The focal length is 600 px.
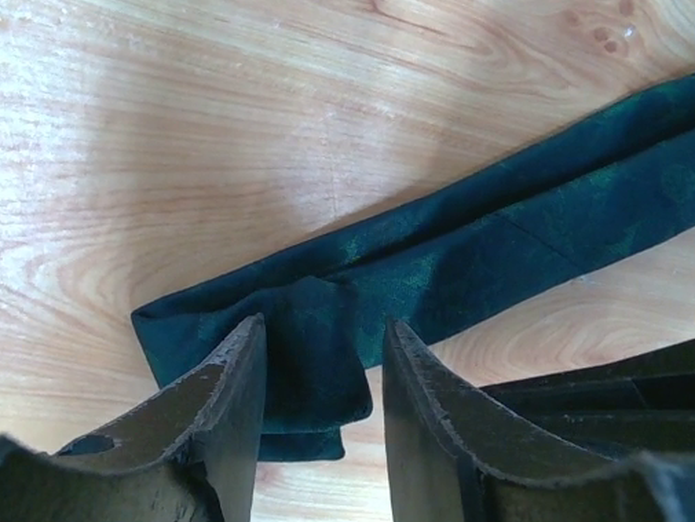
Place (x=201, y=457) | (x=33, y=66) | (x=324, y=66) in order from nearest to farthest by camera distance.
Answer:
(x=201, y=457) → (x=33, y=66) → (x=324, y=66)

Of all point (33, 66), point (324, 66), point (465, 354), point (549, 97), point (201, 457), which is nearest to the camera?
point (201, 457)

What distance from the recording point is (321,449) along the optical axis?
186 mm

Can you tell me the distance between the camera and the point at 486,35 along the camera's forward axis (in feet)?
0.532

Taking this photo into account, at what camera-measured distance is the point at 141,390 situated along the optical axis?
16.4 centimetres

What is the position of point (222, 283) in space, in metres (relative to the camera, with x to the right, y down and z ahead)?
(-0.034, 0.006, 0.159)

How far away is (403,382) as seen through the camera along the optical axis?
111 millimetres

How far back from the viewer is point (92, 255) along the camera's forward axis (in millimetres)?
148

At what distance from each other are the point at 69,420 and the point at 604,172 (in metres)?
0.170

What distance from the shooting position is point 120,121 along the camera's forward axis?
14.0cm

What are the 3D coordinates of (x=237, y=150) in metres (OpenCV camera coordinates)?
(-0.028, -0.028, 0.151)

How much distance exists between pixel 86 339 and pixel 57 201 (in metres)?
0.037

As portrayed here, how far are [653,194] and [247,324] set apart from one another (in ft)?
0.437

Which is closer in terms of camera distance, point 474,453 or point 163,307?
point 474,453

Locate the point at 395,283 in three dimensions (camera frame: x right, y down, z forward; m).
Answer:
(0.013, 0.006, 0.169)

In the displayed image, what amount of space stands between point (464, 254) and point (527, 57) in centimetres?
5.8

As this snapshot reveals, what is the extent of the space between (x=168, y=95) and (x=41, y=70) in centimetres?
2.8

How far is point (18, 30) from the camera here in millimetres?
127

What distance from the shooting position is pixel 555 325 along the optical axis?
0.206 m

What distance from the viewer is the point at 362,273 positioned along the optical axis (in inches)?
6.56

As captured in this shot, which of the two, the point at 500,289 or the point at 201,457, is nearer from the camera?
the point at 201,457

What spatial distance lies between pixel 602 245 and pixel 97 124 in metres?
0.152

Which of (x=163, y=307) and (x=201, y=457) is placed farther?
(x=163, y=307)
